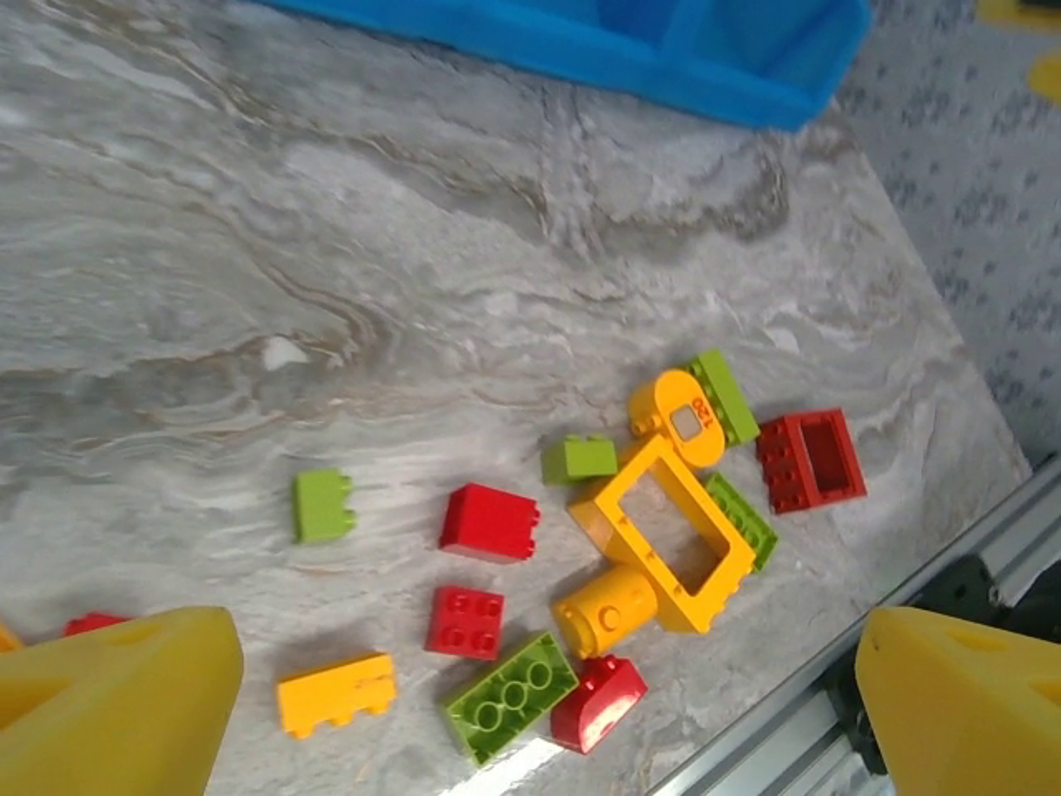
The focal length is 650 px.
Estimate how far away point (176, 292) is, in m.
0.323
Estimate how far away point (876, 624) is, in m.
0.089
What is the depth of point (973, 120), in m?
0.614
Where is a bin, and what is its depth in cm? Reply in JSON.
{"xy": [730, 83], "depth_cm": 47.9}
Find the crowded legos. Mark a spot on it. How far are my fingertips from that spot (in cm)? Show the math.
Where the fingertips would meet: pixel (547, 643), depth ~ 9.3 cm
Crowded legos: pixel (489, 523), depth ~ 32.5 cm
Ahead = object depth - fingertip depth = 32.5 - 9.3 = 23.2 cm
Right of the fingertips ~ -2.6 cm
Down from the fingertips ~ 2.7 cm
Total distance = sqrt(ahead**2 + right**2 + down**2) = sqrt(23.2**2 + (-2.6)**2 + 2.7**2) = 23.5 cm
